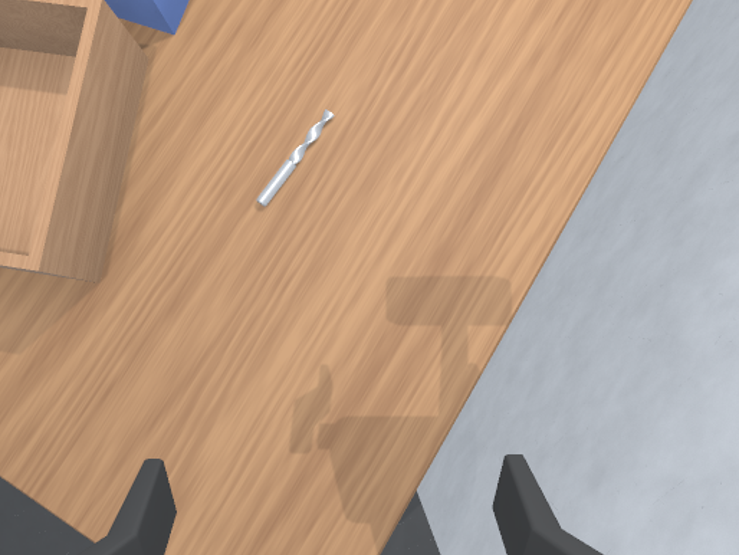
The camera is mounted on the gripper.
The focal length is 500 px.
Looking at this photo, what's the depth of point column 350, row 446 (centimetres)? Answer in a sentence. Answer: In camera coordinates, point column 350, row 446 has a depth of 31.1 centimetres.
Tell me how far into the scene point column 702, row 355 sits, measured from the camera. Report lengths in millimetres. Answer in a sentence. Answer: From where the picture was taken, point column 702, row 355 is about 443 millimetres away.
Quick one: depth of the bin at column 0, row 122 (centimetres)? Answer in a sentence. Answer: The distance from the camera to the bin at column 0, row 122 is 32.6 centimetres.
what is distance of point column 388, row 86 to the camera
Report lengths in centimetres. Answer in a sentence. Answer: From the viewpoint of this photo, point column 388, row 86 is 33.8 centimetres away.
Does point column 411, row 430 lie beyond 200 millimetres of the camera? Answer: yep
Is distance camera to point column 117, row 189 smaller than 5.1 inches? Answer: nope
